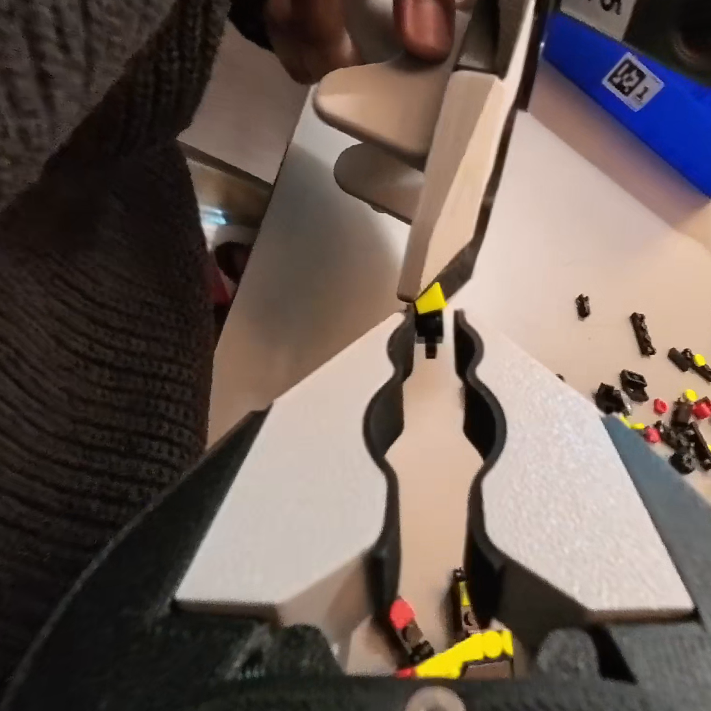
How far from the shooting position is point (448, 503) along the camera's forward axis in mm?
211

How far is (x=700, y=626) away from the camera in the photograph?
5.6 centimetres

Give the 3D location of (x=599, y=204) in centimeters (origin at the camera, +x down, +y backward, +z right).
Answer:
(-10.9, -35.3, 17.8)

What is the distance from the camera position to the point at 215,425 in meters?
0.194

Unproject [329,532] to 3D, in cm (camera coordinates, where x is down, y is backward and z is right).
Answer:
(2.5, -7.4, -0.3)

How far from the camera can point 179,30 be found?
0.125m

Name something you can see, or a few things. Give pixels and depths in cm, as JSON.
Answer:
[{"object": "blue bin", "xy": [691, 113], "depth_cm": 38.4}]

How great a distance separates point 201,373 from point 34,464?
54 mm

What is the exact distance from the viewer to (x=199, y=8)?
0.409 feet

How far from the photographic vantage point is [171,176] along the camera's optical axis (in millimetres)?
211

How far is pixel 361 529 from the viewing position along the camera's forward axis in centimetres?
7.3

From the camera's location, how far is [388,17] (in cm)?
18.1
